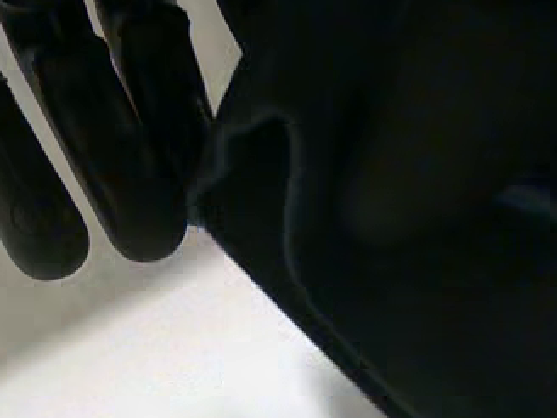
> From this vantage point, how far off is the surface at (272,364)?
approx. 0.392 m
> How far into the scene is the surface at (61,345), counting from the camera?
approx. 0.549 m
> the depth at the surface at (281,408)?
approx. 0.350 m
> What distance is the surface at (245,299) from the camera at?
approx. 0.487 m
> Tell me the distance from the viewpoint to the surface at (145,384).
approx. 0.428 m
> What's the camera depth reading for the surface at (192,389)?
approx. 0.399 m
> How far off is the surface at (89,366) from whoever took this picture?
approx. 0.487 m
